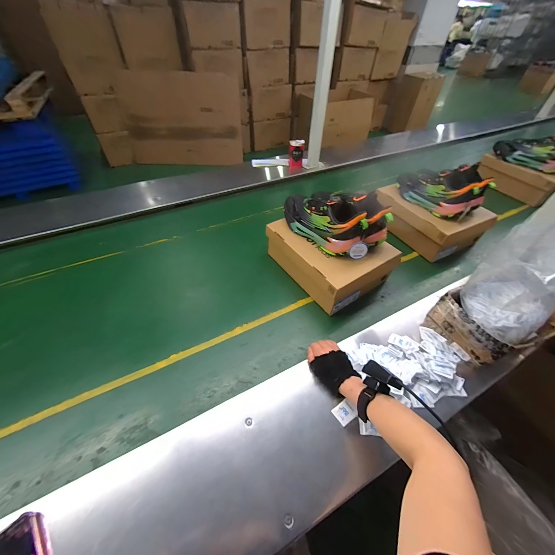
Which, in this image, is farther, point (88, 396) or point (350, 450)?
point (88, 396)

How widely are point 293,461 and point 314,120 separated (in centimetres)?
122.0

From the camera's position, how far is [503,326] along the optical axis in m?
0.54

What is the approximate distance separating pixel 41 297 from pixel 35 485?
536mm

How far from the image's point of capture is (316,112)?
108.2 centimetres

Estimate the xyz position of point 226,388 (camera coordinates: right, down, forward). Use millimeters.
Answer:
(-113, 249, 554)

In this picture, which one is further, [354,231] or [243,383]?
[354,231]

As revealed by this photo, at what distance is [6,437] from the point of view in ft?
1.56

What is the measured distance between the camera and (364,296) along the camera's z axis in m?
0.76

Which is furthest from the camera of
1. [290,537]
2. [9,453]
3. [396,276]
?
[396,276]

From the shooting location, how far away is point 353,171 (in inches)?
49.79

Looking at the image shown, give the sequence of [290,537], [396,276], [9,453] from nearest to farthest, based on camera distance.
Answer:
[290,537] < [9,453] < [396,276]

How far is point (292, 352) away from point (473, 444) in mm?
475

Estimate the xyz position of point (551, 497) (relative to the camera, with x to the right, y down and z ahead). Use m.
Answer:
(0.987, 0.795, 0.893)

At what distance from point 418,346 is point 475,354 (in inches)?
4.77

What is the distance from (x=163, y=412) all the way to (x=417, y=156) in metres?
1.66

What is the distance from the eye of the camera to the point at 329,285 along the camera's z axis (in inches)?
24.20

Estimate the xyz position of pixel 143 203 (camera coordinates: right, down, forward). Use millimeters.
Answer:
(-667, -366, 1229)

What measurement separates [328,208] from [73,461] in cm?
75.3

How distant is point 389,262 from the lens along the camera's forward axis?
67.7cm

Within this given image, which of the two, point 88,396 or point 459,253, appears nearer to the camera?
point 88,396

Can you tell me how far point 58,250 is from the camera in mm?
835

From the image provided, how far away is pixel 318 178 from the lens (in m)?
1.23
